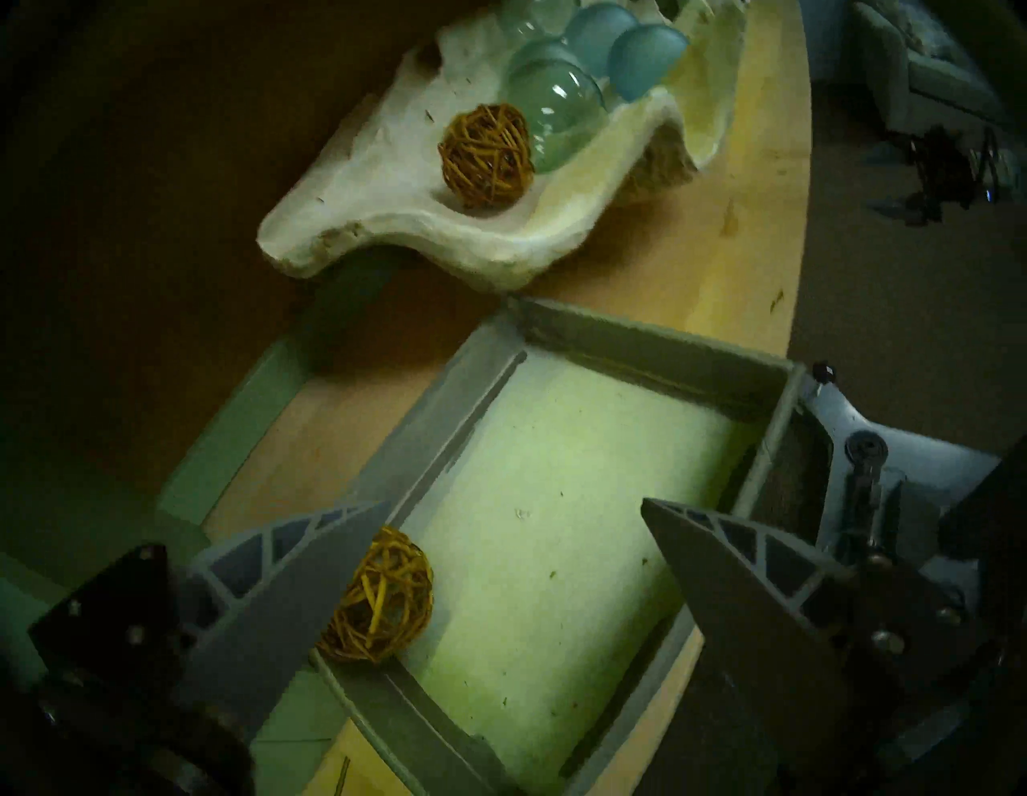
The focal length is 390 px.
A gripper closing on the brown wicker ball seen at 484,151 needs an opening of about 3 inches.
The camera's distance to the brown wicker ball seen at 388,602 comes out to 8 inches.
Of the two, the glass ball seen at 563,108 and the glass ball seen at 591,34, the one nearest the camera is the glass ball seen at 563,108.
